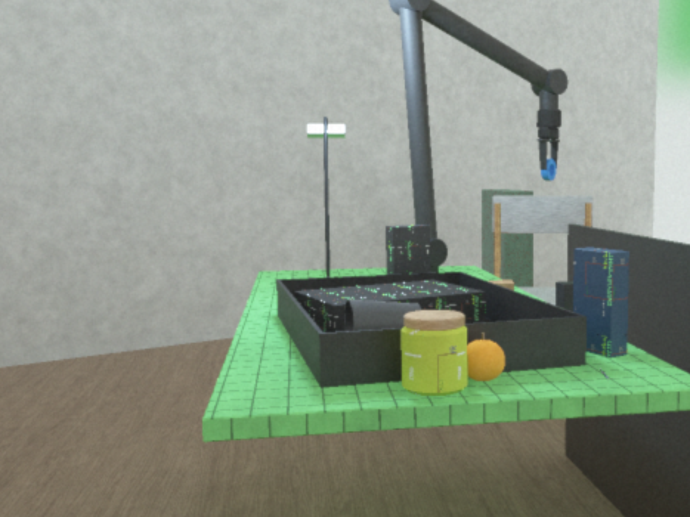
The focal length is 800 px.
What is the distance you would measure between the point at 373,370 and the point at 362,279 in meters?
0.605

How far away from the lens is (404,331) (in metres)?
1.054

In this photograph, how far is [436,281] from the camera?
5.535ft

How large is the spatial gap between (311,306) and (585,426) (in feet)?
4.193

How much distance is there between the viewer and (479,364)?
3.527ft

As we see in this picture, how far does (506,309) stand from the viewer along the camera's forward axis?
1471mm

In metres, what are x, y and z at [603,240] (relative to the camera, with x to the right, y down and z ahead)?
(0.741, -0.053, 2.225)

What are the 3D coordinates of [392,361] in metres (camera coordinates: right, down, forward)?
(0.066, 0.143, 1.115)

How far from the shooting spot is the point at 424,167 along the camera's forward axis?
1849 millimetres

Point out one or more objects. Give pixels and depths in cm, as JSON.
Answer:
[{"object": "box", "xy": [603, 299], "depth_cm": 121.5}, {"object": "jar", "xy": [433, 352], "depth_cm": 102.5}]

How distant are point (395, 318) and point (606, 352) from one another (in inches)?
13.31

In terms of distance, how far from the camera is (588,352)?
4.109 feet

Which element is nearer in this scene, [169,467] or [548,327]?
[548,327]

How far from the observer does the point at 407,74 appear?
5.998ft

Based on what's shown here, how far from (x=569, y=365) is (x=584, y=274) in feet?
0.552

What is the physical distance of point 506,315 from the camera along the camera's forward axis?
1.472m
